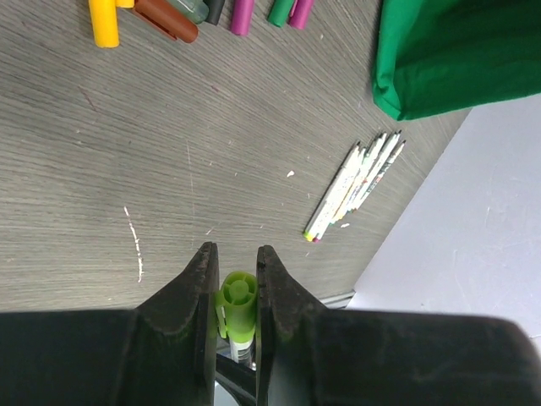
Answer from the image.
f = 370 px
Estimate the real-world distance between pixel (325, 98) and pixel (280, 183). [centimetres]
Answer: 9.2
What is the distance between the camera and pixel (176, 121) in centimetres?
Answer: 23.2
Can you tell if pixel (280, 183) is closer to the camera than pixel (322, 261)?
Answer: yes
